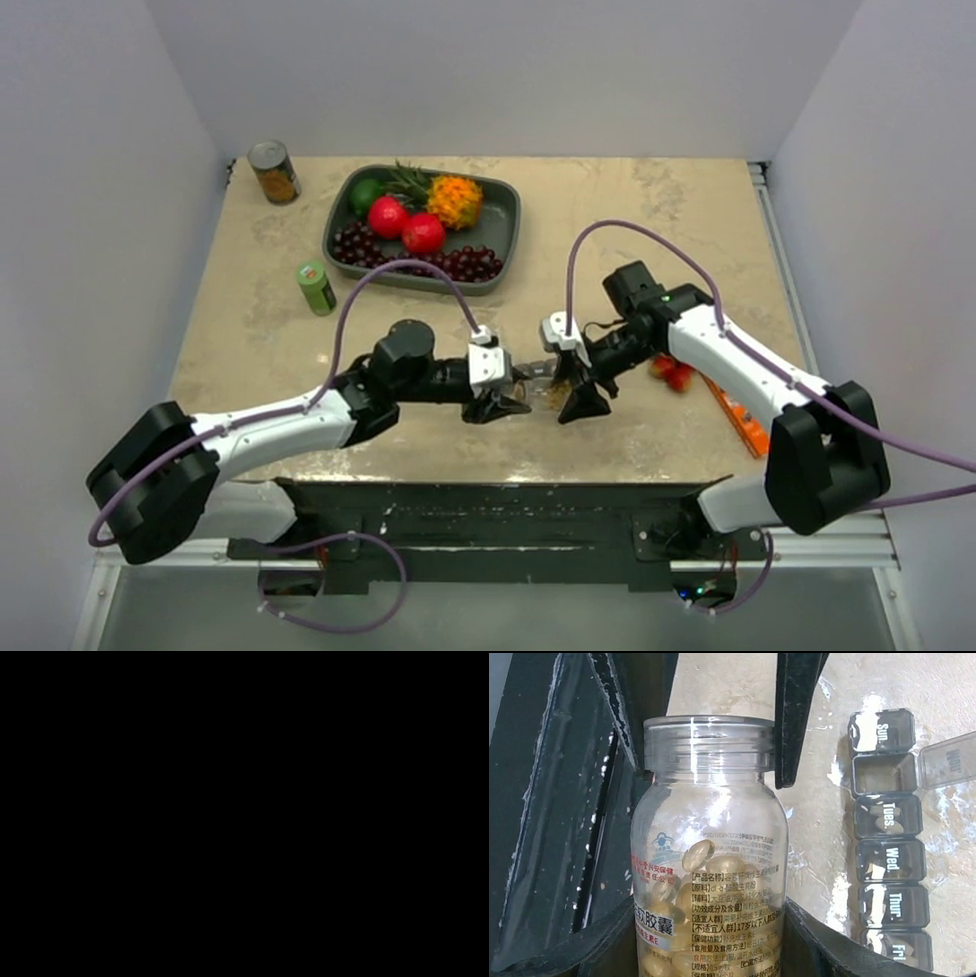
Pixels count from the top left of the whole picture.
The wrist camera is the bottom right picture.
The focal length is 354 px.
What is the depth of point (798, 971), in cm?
10.6
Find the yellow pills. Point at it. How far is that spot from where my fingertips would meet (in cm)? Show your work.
Where the fingertips would meet: pixel (710, 900), depth ≈ 14.9 cm
Yellow pills: pixel (700, 852), depth ≈ 9.5 cm
Forward = object depth - fingertip depth = 9.5 - 14.9 = -5.4 cm
Right of the fingertips ≈ -0.2 cm
Down from the fingertips ≈ -1.9 cm
Straight-line distance = √(forward² + right² + down²) = √((-5.4)² + (-0.2)² + (-1.9)²) = 5.7 cm
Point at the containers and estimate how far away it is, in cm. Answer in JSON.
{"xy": [886, 848], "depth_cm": 22.0}
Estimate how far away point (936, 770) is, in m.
0.214
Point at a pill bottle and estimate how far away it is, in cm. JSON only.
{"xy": [708, 906], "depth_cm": 9.7}
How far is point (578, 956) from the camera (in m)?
0.081
